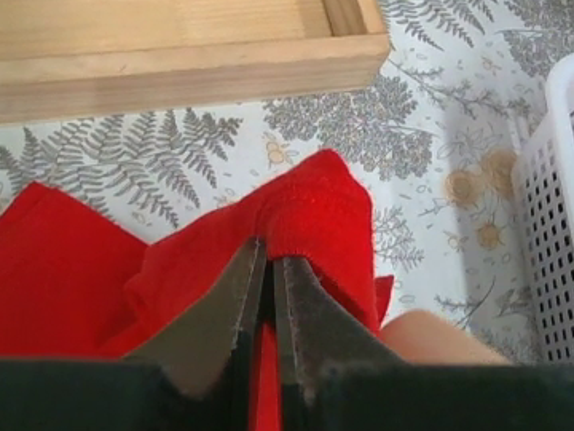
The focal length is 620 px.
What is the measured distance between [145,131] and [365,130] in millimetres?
159

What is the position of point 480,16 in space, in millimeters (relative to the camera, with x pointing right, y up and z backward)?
(165, 169, -519)

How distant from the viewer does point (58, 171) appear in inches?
15.13

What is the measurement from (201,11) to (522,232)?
28.2 centimetres

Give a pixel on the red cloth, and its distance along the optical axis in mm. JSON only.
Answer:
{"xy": [300, 211], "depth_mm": 140}

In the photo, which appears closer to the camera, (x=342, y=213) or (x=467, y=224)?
(x=342, y=213)

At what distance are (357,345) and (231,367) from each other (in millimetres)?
19

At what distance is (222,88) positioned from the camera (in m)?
0.407

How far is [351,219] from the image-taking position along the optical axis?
0.146 metres

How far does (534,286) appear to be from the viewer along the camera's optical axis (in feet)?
1.421

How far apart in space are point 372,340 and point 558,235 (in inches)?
13.34

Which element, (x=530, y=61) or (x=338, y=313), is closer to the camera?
(x=338, y=313)

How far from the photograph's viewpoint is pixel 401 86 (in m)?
0.474

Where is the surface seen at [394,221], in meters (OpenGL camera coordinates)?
(0.075, -0.003, -0.438)

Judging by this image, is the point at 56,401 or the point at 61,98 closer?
the point at 56,401

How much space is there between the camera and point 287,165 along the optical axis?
16.87 inches

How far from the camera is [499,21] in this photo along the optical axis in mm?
523

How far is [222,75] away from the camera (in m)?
0.390
